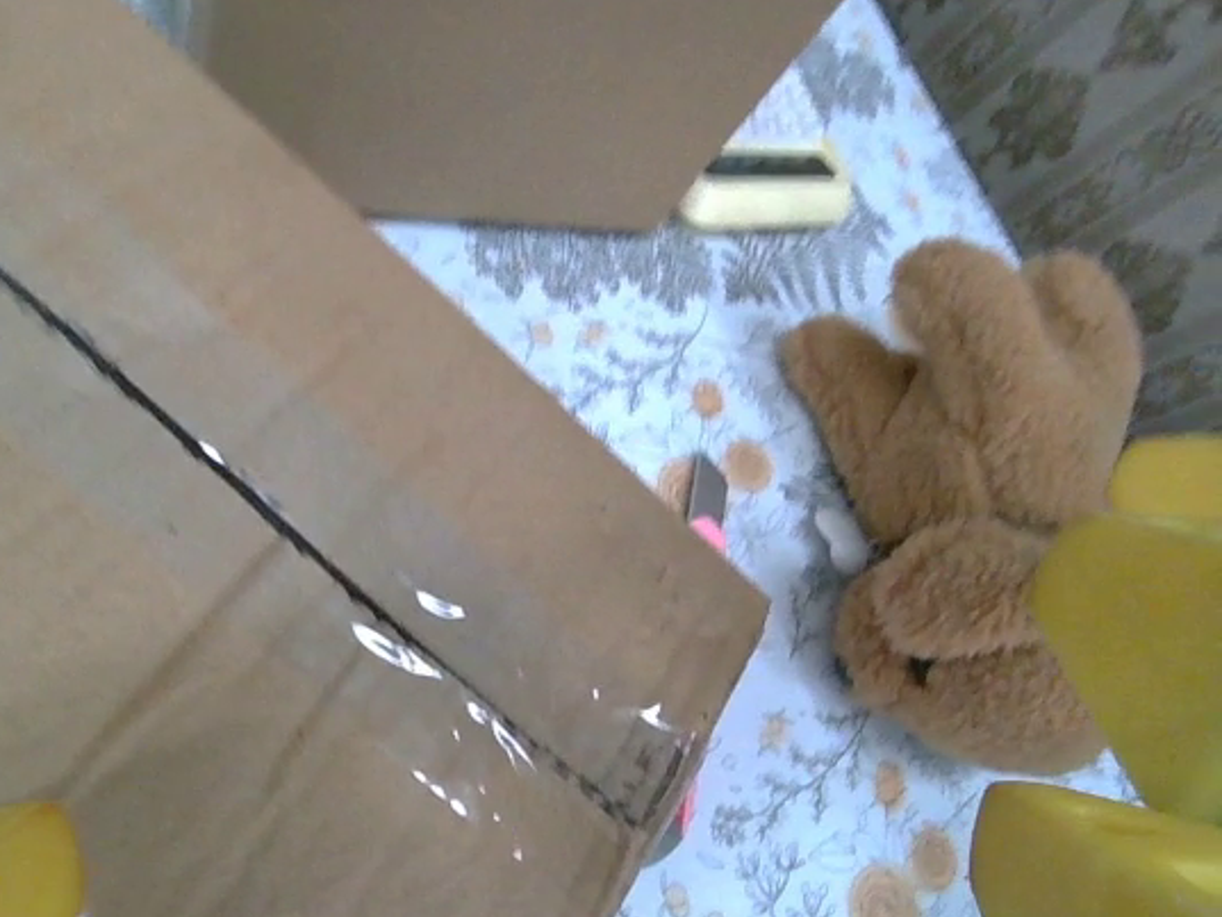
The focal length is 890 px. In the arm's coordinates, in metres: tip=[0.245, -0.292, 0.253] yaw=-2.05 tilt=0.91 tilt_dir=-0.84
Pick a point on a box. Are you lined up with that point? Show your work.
Box: pixel (178, 529)
Spot straight below the gripper: (349, 852)
Gap right in the image ≈ -0.035 m
Gap up in the image ≈ 0.055 m
Image right, in the arm's axes = (cos(yaw), sin(yaw)) = (cos(-2.05), sin(-2.05)) = (-0.461, -0.887)
Image up, in the arm's axes = (-sin(yaw), cos(yaw)) = (0.887, -0.461)
Move = gap right · image right + gap up · image up = -0.035 · (-0.461, -0.887) + 0.055 · (0.887, -0.461) = (0.065, 0.006) m
Goal = tip + move = (0.245, -0.292) + (0.065, 0.006) = (0.310, -0.286) m
Length of the move = √(0.065² + 0.006²) = 0.065 m
Lined up (within 0.02 m)? 0.065 ≥ 0.02, so no
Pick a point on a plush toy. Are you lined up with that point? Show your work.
Plush toy: pixel (977, 442)
Spot straight below the gripper: (349, 852)
Gap right in the image ≈ 0.285 m
Gap up in the image ≈ 0.165 m
Image right, in the arm's axes = (cos(yaw), sin(yaw)) = (cos(-2.05), sin(-2.05)) = (-0.461, -0.887)
Image up, in the arm's axes = (-sin(yaw), cos(yaw)) = (0.887, -0.461)
Move = gap right · image right + gap up · image up = 0.285 · (-0.461, -0.887) + 0.165 · (0.887, -0.461) = (0.015, -0.329) m
Goal = tip + move = (0.245, -0.292) + (0.015, -0.329) = (0.260, -0.621) m
Length of the move = √(0.015² + (-0.329)²) = 0.329 m
Lined up (within 0.02 m)? 0.329 ≥ 0.02, so no
